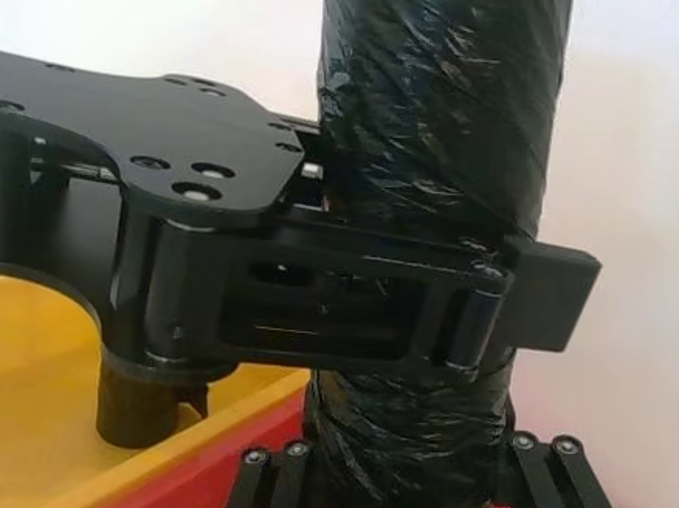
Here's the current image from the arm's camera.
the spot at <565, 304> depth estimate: 11.2 cm.
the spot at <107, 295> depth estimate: 8.8 cm.
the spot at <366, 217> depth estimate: 11.3 cm.
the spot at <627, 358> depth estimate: 29.9 cm.
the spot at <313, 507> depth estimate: 13.7 cm.
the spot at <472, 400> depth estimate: 12.5 cm.
